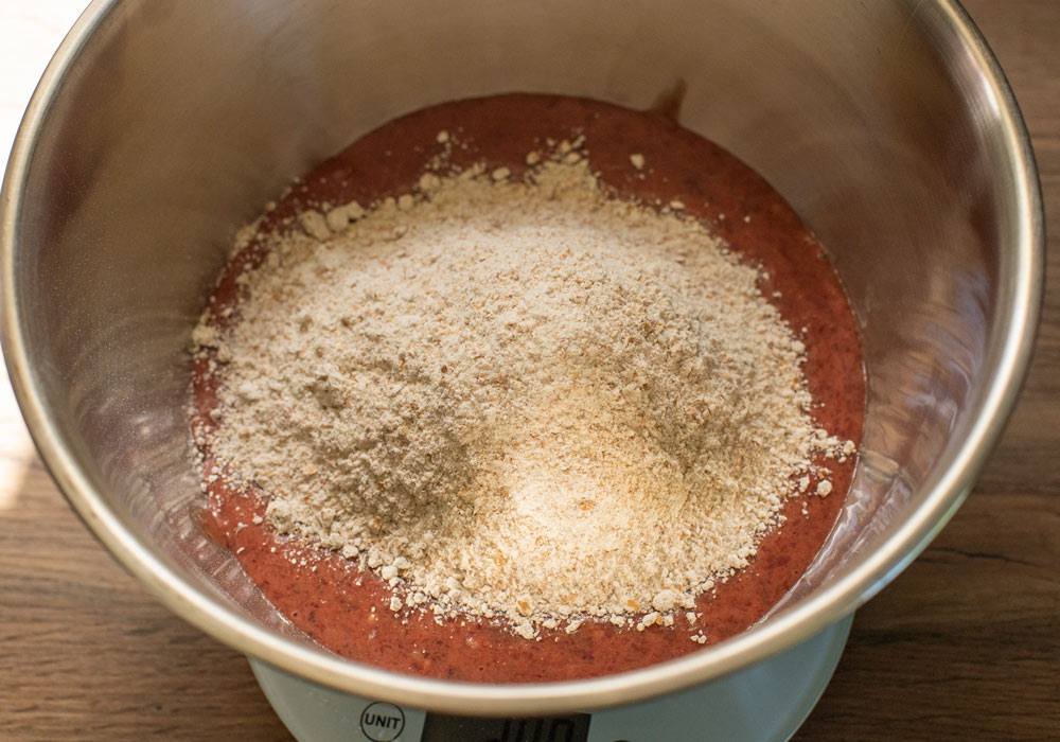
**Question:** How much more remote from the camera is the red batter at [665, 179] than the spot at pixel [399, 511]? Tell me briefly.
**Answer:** Roughly 48 mm farther from the camera.

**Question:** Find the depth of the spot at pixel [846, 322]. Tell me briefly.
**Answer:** Roughly 322 mm from the viewpoint.

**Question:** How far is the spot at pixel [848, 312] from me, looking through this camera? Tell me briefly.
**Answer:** It's roughly 324 mm from the lens.

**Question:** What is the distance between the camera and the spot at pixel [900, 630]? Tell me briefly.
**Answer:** It's roughly 301 mm from the lens.

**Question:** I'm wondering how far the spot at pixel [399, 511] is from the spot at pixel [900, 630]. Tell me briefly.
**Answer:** It's about 122 mm.

